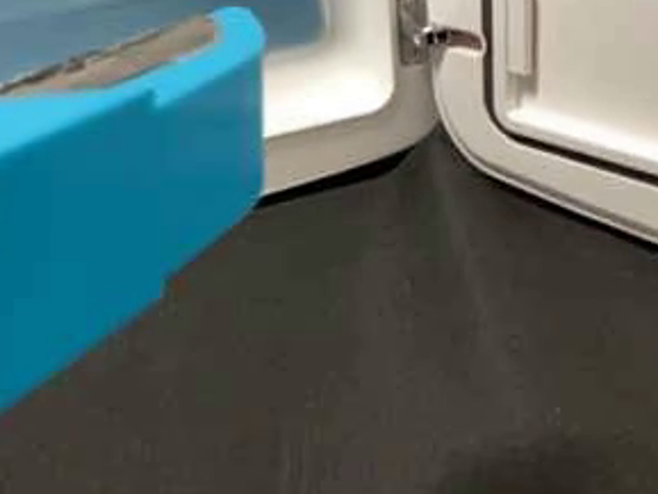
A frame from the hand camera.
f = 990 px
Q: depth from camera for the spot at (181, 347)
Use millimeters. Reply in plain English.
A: The distance between the lens and the spot at (181, 347) is 328 mm.
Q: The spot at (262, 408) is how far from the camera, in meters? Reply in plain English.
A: The distance between the lens and the spot at (262, 408) is 0.300 m.
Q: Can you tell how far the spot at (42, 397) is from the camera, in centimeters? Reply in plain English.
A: The camera sees the spot at (42, 397) at a depth of 31.8 cm.
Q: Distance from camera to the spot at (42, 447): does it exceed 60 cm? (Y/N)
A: N
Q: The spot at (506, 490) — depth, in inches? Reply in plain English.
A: In camera coordinates, the spot at (506, 490) has a depth of 10.4 in.
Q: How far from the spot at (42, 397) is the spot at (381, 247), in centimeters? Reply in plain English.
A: distance from the spot at (381, 247) to the spot at (42, 397) is roughly 12.7 cm
